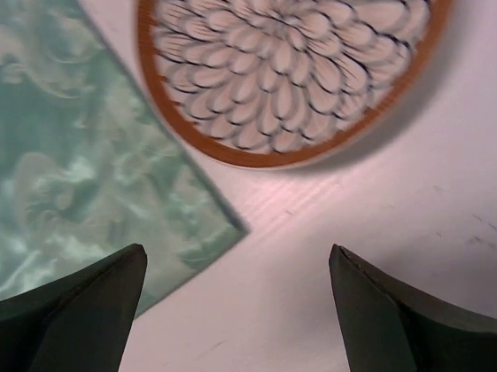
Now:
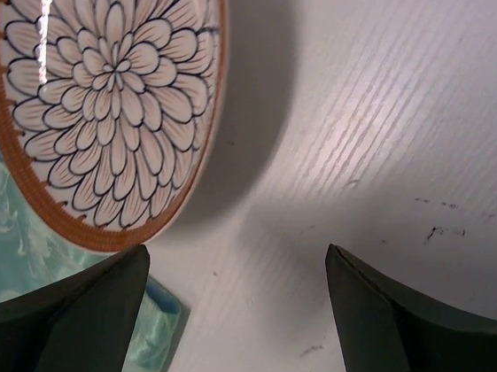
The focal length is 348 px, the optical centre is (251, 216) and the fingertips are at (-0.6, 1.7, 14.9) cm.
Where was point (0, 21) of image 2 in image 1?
out of view
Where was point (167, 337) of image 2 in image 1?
[220, 247]
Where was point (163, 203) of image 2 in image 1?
[289, 144]
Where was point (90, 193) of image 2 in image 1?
[205, 106]
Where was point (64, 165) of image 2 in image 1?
[186, 71]
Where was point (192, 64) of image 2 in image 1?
[361, 54]
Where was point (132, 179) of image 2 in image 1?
[252, 112]
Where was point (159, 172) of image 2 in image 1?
[287, 118]
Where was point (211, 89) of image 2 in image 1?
[375, 81]
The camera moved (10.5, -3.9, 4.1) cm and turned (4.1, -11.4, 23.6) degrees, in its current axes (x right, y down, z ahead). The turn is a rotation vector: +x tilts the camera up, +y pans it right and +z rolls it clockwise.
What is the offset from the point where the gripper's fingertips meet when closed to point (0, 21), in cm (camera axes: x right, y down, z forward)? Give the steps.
Same point in image 1: out of view, so can't triangulate
Depth ≈ 22.0 cm
Right of the camera ≈ -16.1 cm
Down from the camera ≈ -12.5 cm
From the fingertips = (right, down, depth) - fingertips = (-16.1, -12.5, 22.0) - (-0.6, 1.7, 14.9) = (-15.5, -14.2, 7.1) cm
If I closed now, would that point be between the fingertips? no
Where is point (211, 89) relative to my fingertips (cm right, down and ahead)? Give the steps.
Same point in image 1: (375, 81)
Lens distortion: small
With the camera's turn undone = (375, 81) rotated by (-4.1, 11.4, -23.6) degrees = (387, 45)
Disparity in x = 387 - 211 = 176 px
Pixels from centre = 387 - 251 = 136 px
Depth = (focal length * move right - pixels from centre * move ahead) / disparity = (348 * 10.5 - 136 * 4.1) / 176 = (3654 - 557.6) / 176 = 3096.4 / 176 = 17.6 cm
Right of the camera = (x - centre x) * depth / focal length = (211 - 251) * 17.6 / 348 = -2.0 cm
Down from the camera = (y - centre y) * depth / focal length = (89 - 216) * 17.6 / 348 = -6.4 cm
From the fingertips = (right, down, depth) - fingertips = (-2.0, -6.4, 17.6) - (-0.6, 1.7, 14.9) = (-1.4, -8.1, 2.7) cm
If I closed now, would that point be between the fingertips? no
